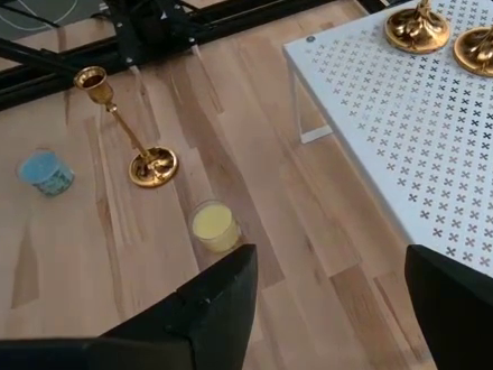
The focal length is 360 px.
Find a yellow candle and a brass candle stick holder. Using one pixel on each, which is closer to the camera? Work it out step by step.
Yellow candle: pixel (215, 229), depth ≈ 40.3 cm
Brass candle stick holder: pixel (417, 31), depth ≈ 35.6 cm
Compare the depths: 35.6 < 40.3
Answer: brass candle stick holder
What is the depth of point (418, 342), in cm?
36.7
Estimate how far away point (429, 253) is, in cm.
9.7
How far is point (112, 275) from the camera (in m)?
0.42
